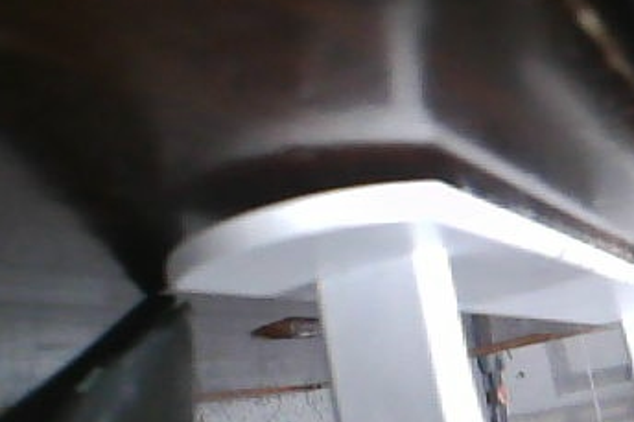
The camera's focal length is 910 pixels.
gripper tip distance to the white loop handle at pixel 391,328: 0.02 metres
